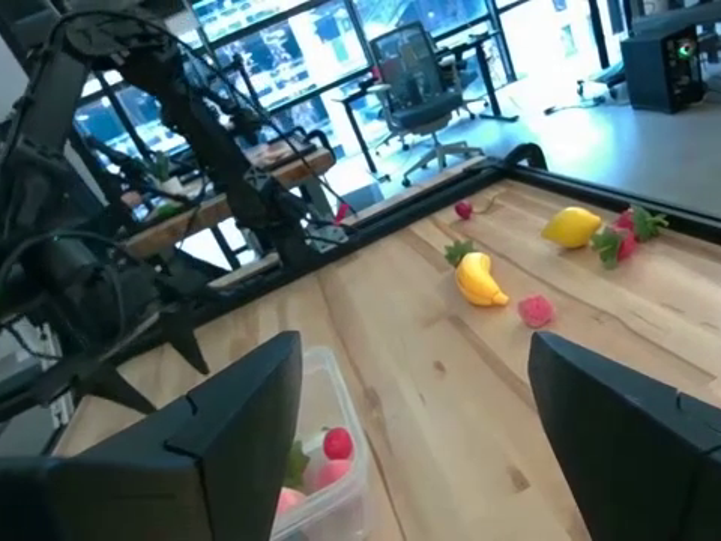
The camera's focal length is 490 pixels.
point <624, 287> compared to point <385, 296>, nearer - Point <624, 287>
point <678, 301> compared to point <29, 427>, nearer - Point <678, 301>
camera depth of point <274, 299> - 0.759 m
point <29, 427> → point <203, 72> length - 0.565 m
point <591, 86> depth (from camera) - 3.609 m
